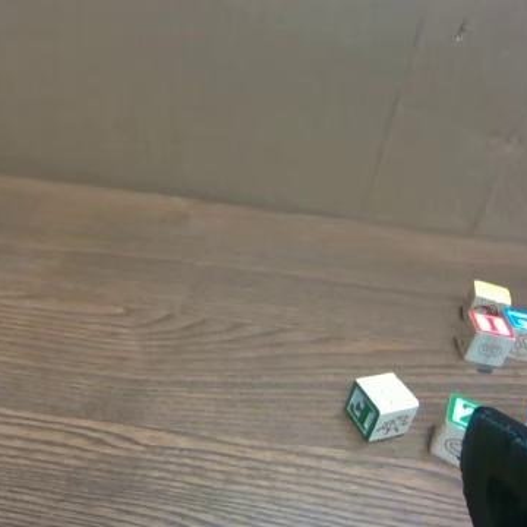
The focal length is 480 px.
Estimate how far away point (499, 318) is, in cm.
39.4
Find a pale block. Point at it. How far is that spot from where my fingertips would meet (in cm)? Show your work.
Where the fingertips would meet: pixel (201, 433), depth ≈ 9.5 cm
Pale block: pixel (382, 404), depth ≈ 29.6 cm
Forward = object depth - fingertip depth = 29.6 - 9.5 = 20.1 cm
Right of the fingertips ≈ 11.1 cm
Down from the fingertips ≈ 5.4 cm
Distance = sqrt(forward^2 + right^2 + down^2) = sqrt(20.1^2 + 11.1^2 + 5.4^2) = 23.6 cm
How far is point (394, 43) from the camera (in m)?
0.512
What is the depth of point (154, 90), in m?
0.559
